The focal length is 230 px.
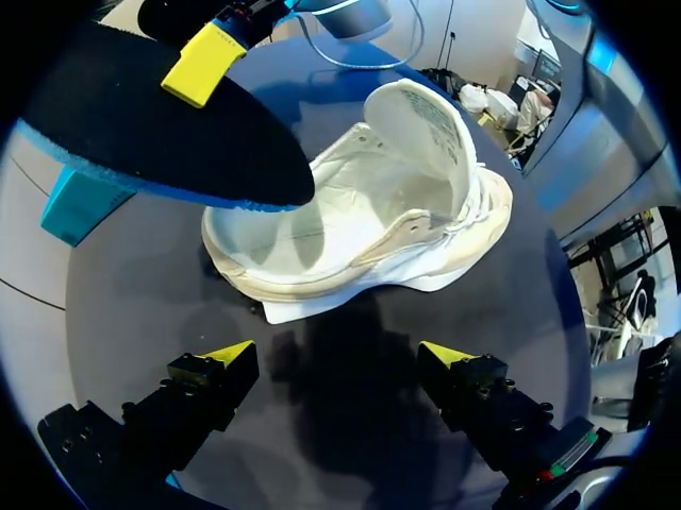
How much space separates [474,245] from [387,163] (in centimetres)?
10.0

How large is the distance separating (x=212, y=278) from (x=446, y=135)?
0.797 ft

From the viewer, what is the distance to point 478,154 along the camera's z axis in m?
0.273

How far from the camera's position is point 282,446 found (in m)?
0.158

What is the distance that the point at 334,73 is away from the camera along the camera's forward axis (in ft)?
1.200

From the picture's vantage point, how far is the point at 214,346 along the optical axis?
7.60 inches

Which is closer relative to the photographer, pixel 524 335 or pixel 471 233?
pixel 471 233

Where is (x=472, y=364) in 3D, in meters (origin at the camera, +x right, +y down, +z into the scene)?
(0.053, 0.041, 0.070)

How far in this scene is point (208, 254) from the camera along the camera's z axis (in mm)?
228

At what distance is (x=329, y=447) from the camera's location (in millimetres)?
158

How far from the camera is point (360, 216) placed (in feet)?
0.645

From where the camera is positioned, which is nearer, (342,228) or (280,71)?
(342,228)

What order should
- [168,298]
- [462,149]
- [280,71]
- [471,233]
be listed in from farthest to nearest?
[280,71], [168,298], [471,233], [462,149]

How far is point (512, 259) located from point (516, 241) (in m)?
0.030

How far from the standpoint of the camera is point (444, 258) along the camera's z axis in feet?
0.542

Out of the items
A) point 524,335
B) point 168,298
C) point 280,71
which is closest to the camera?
point 524,335

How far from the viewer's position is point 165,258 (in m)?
0.228

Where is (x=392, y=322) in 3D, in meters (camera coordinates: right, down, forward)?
(0.050, 0.058, 0.199)

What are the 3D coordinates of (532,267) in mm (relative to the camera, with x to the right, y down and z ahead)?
(250, 9, 210)

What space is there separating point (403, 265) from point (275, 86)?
1.496ft

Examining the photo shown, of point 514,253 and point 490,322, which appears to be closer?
point 490,322

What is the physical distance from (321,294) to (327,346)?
0.079 meters

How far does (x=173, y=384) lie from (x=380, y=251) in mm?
114
